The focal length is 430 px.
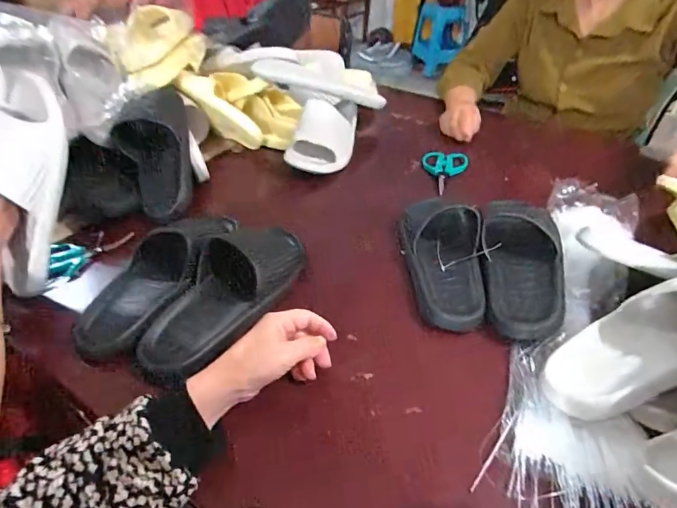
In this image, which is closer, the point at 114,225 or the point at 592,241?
the point at 592,241

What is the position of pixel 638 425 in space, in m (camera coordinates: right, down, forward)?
(0.295, 0.168, 0.426)

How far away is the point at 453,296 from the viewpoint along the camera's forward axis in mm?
564

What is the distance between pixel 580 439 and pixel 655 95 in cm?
92.5

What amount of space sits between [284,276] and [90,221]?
34.3 cm

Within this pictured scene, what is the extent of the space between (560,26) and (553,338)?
800mm

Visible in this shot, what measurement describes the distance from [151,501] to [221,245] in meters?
0.295

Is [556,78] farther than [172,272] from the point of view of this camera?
Yes

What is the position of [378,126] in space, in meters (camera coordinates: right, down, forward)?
(0.099, -0.319, 1.087)

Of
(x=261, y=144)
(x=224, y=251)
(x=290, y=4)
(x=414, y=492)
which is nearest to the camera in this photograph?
(x=414, y=492)

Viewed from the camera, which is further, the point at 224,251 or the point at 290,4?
the point at 290,4

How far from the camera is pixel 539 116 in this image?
3.691ft

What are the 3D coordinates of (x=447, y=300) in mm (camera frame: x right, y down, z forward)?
(141, 61, 560)

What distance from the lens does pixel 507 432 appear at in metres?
0.430

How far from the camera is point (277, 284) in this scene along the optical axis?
1.853 ft

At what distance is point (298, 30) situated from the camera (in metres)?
1.040

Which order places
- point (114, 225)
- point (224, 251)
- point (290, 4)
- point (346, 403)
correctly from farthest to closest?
point (290, 4)
point (114, 225)
point (224, 251)
point (346, 403)

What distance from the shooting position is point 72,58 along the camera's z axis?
70.8cm

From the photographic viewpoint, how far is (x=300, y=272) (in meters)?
0.582

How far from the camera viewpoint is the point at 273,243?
59.6cm

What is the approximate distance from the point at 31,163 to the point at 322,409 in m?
0.428

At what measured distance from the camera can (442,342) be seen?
1.699 ft

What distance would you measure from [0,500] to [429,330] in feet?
1.419
